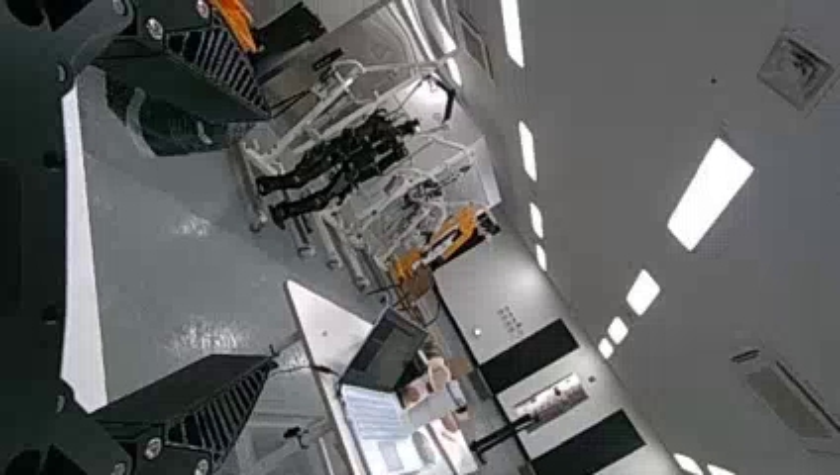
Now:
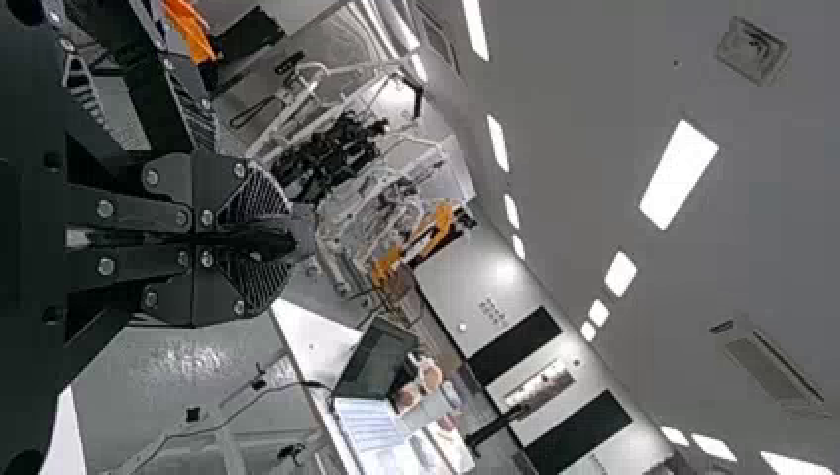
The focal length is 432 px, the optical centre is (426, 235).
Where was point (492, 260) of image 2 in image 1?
[513, 268]
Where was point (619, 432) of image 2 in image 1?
[630, 454]
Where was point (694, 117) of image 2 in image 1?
[729, 136]
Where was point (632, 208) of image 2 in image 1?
[660, 226]
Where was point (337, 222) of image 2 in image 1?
[361, 218]
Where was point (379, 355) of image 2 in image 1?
[389, 348]
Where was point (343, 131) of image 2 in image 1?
[374, 129]
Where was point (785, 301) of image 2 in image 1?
[815, 334]
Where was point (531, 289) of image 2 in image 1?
[550, 301]
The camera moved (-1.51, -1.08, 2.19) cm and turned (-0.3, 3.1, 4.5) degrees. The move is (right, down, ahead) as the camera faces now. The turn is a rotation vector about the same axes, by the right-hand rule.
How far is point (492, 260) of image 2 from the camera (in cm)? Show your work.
Match in image 1: (513, 268)
Lens distortion: small
With the camera's turn undone = (513, 268) rotated by (0.3, -3.1, -4.5) degrees = (491, 259)
Parallax in x = 491 - 492 = -1 px, too small to triangulate
Estimated depth ≈ 780.7 cm
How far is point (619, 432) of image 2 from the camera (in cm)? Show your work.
Match in image 1: (630, 454)
Lens distortion: small
With the camera's turn undone = (630, 454) rotated by (0.3, -3.1, -4.5) degrees = (617, 431)
Parallax in x = 617 - 619 = -2 px, too small to triangulate
Estimated depth ≈ 758.8 cm
